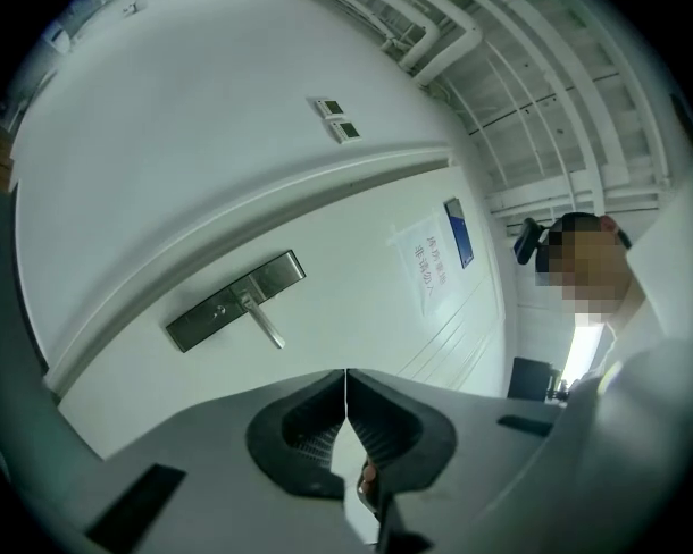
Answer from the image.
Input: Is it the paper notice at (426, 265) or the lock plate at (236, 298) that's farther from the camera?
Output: In this photo, of the paper notice at (426, 265) and the lock plate at (236, 298), the more distant one is the paper notice.
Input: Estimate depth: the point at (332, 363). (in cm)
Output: The point at (332, 363) is at a depth of 47.0 centimetres.
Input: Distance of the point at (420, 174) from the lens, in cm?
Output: From where the picture was taken, the point at (420, 174) is about 64.4 centimetres away.
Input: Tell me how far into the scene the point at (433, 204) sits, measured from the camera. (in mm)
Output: The point at (433, 204) appears at a camera distance of 668 millimetres.
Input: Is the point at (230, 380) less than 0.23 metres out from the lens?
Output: No
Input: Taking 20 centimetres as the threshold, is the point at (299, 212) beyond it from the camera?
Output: Yes
